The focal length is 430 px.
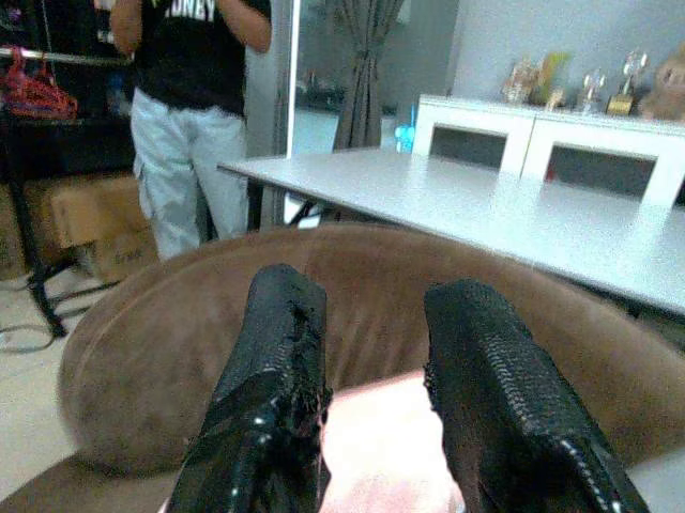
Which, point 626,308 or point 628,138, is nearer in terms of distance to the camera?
point 626,308

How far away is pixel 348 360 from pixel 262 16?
101.1 cm

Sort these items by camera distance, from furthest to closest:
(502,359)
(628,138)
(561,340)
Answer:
(628,138), (561,340), (502,359)

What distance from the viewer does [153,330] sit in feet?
1.804

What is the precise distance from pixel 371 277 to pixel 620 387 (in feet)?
0.935

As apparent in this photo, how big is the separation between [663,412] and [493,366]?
15.96 inches

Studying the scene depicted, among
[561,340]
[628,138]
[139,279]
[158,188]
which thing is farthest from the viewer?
[158,188]

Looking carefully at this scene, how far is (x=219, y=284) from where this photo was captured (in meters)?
0.583

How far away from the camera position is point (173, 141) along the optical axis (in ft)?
4.341

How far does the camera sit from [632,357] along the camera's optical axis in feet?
1.342

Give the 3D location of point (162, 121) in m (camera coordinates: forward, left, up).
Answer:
(1.292, 0.542, 0.386)

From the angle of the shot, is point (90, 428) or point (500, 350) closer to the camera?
point (500, 350)

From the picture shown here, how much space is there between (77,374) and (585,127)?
114.3 centimetres

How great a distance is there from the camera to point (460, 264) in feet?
1.767

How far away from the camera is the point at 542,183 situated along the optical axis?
107.6 centimetres

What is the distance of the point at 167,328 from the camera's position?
55.6cm

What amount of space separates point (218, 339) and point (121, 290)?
150 mm

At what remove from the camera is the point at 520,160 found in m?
1.170

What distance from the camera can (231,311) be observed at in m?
0.574

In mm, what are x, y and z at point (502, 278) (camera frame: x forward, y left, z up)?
(515, -188, -33)

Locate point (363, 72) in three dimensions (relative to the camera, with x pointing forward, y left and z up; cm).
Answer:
(169.1, -7.5, 69.5)

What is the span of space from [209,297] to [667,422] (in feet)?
1.644

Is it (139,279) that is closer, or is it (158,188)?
(139,279)
